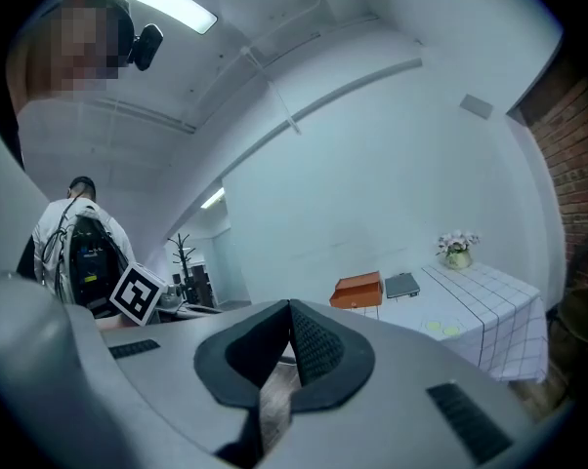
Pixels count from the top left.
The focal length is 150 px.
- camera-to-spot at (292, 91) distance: 1017 millimetres
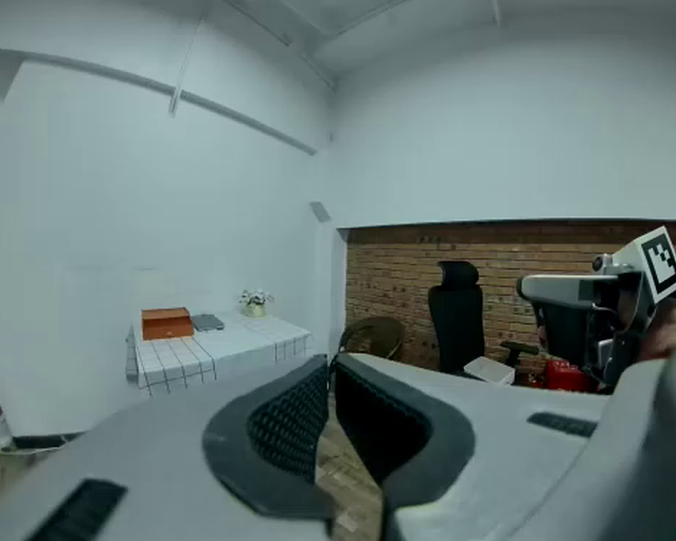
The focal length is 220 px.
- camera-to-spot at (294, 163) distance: 1736 millimetres
